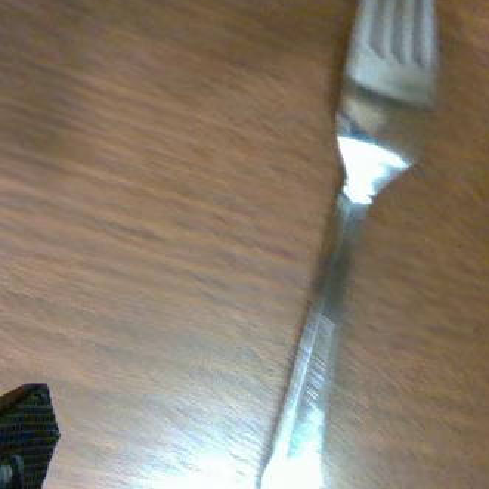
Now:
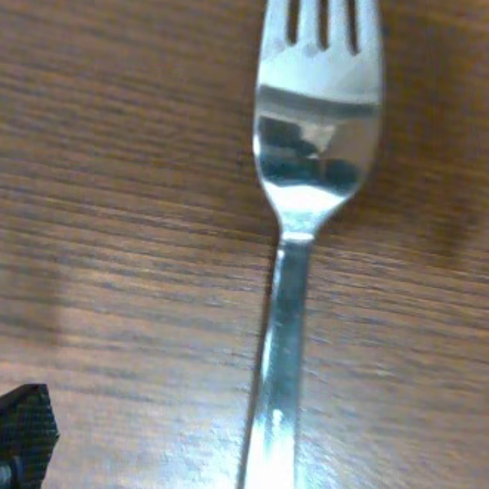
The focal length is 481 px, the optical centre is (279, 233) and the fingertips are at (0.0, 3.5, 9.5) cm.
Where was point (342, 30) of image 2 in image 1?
[405, 44]
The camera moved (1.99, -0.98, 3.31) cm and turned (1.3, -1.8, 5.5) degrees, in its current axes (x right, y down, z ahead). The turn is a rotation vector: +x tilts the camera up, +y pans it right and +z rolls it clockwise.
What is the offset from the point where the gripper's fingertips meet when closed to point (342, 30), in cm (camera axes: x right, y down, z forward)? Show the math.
Match in image 1: (405, 44)
Lens distortion: small
Corrected for the turn = (405, 44) rotated by (-1.3, 1.8, -5.5) degrees = (402, 43)
Parallax in x = 402 - 342 = 60 px
Pixels from centre = 402 - 279 = 123 px
Depth = (focal length × move right - pixels from centre × move ahead) / parallax = (481 × 1.99 - 123 × 3.31) / 60 = (957.19 - 407.13) / 60 = 550.06 / 60 = 9.2 cm
Right of the camera = (x - centre x) × depth / focal length = (342 - 279) × 9.2 / 481 = 1.2 cm
Down from the camera = (y - centre y) × depth / focal length = (30 - 233) × 9.2 / 481 = -3.9 cm
Offset = (right, down, depth) - fingertips = (1.2, -3.9, 9.2) - (0.0, 3.5, 9.5) = (1.2, -7.4, -0.3) cm
Between the fingers? no
